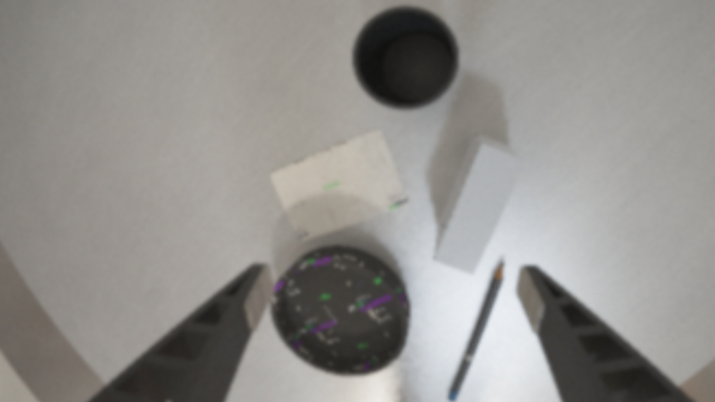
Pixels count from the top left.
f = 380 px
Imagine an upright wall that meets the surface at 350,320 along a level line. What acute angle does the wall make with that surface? 90°
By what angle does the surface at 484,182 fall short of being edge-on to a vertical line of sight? 90°
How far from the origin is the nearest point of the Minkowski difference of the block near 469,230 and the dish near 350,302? 43 millimeters
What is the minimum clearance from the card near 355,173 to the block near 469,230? 23 millimeters
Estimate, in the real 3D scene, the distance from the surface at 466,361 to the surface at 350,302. 101 millimeters
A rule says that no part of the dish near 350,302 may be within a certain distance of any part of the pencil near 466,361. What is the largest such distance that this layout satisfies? 48 millimeters
